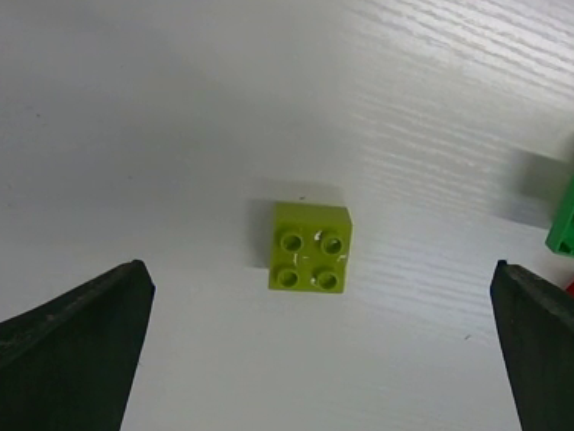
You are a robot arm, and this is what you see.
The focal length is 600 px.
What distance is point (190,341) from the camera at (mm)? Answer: Approximately 277 mm.
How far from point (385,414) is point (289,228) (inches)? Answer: Approximately 4.8 in.
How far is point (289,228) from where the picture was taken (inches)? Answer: Approximately 9.3 in.
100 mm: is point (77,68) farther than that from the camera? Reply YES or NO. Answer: YES.
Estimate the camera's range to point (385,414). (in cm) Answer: Approximately 29.6 cm.
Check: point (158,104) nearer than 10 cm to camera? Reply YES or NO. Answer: NO.
